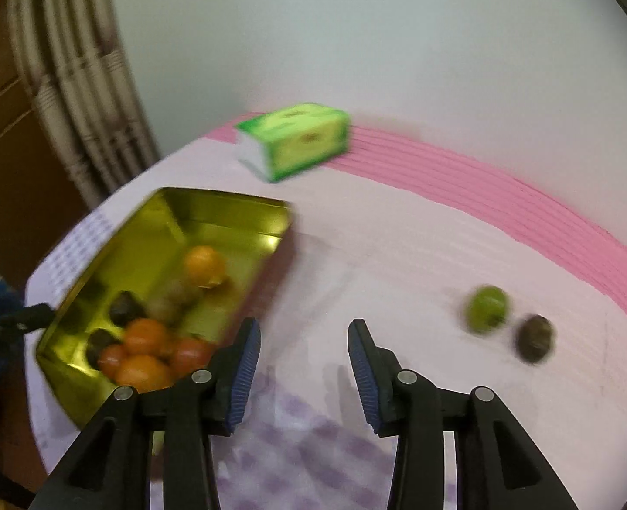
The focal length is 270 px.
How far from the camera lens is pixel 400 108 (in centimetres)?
37.0

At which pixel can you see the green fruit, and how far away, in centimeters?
[487, 309], 16.2 centimeters

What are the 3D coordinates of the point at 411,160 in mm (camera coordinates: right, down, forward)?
(142, -136, 352)

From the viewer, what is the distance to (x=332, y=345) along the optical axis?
187 millimetres

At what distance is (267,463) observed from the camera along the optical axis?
13.1cm

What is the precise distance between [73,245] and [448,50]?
629 millimetres

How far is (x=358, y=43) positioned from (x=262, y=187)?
0.28 m

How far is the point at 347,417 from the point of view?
15.1 centimetres

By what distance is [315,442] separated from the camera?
0.460 ft

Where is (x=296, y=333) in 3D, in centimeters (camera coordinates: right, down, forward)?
(-1.3, 5.9, 19.5)

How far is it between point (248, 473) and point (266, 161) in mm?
314

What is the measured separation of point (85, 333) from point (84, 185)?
95.1cm

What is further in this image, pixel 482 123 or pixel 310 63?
pixel 310 63

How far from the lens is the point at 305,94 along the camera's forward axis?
0.45 meters

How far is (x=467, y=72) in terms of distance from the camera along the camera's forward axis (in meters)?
0.27

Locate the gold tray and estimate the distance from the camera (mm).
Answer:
[136, 239], 249 mm

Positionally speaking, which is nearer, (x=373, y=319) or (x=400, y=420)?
(x=400, y=420)

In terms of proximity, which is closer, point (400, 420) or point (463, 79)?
point (400, 420)

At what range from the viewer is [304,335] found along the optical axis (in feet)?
0.63
